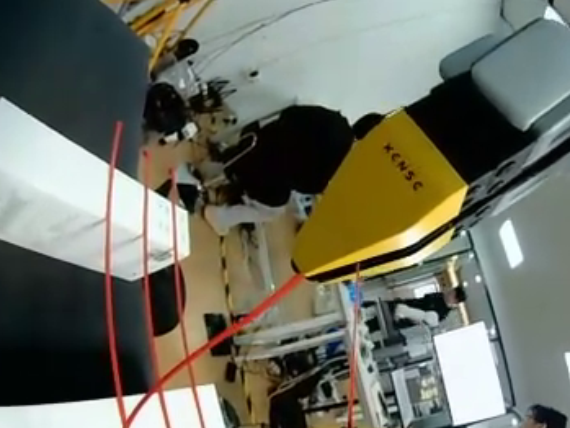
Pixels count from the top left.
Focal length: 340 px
i need the depth for pixel column 425, row 80
(a) 314 centimeters (b) 469 centimeters
a
Identify the one closer to the camera: pixel column 436, row 43 or pixel column 185, row 427.
(a) pixel column 185, row 427 (b) pixel column 436, row 43
a
Please determine how far apart pixel column 436, row 43 and pixel column 185, row 427 are.
(a) 103 centimeters (b) 185 centimeters (c) 58 centimeters (d) 332 centimeters
d
Pixel column 330, row 222 or pixel column 146, row 134, which one's closer?
(a) pixel column 330, row 222 (b) pixel column 146, row 134
a
